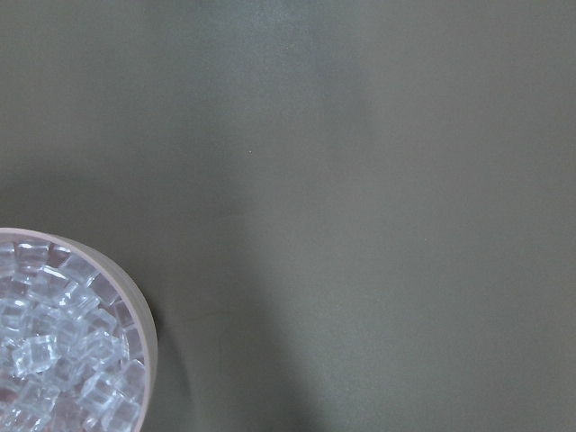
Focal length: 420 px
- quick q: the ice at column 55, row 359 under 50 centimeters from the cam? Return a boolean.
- True
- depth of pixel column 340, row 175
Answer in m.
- About 0.370 meters
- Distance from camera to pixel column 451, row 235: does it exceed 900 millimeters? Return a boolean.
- False
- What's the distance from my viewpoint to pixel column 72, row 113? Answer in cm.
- About 37.4 centimeters
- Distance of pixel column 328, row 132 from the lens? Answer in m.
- About 0.369 meters
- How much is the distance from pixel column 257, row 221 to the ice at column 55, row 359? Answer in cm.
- About 19.2 centimeters
